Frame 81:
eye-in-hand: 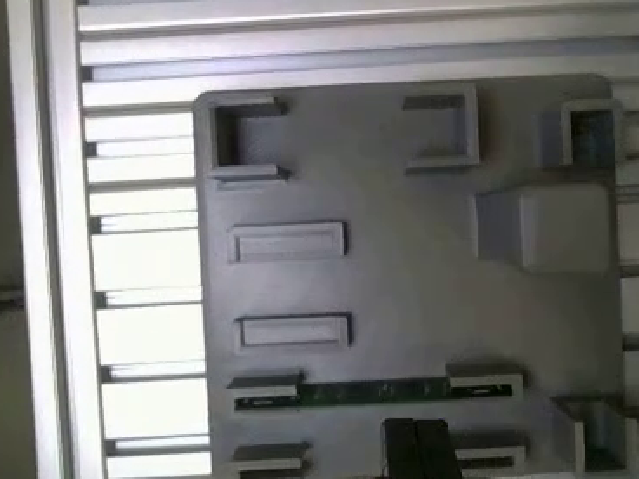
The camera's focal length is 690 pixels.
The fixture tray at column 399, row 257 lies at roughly 34.9 cm from the camera.
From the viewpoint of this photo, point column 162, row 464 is 37.1 cm away.
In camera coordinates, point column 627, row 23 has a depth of 34.7 cm.
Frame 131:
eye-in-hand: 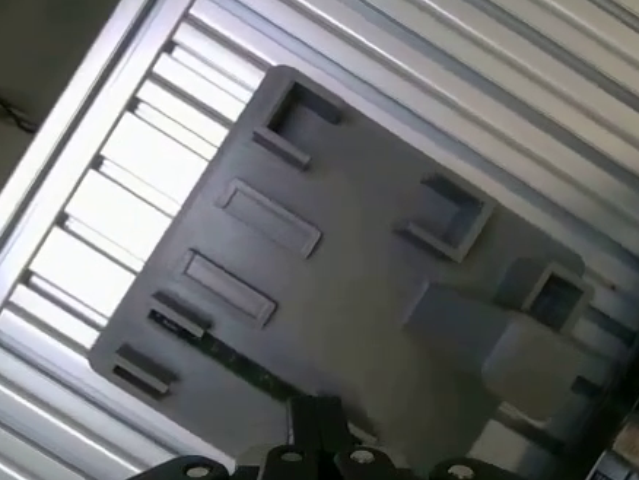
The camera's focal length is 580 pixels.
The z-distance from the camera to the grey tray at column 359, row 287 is 33.0 cm.
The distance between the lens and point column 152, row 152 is 32.8 cm.
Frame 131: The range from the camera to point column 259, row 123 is 28.9 cm.
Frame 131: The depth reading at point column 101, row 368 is 31.5 cm.
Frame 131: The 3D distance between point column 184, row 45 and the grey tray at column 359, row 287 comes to 17.4 cm.
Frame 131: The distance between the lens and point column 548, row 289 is 32.1 cm.
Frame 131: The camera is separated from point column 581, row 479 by 33.7 cm.
